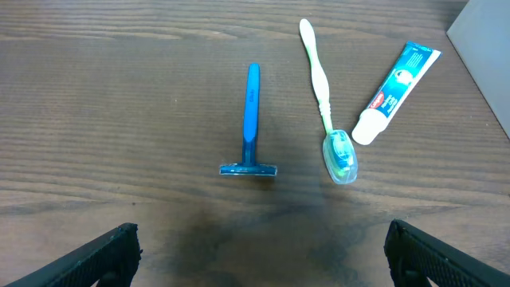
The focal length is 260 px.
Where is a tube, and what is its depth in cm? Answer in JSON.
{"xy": [418, 57], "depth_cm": 24.0}
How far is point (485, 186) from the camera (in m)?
0.191
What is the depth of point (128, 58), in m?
0.265
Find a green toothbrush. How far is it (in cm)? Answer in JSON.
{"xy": [340, 159], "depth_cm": 18.3}
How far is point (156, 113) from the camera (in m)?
0.230
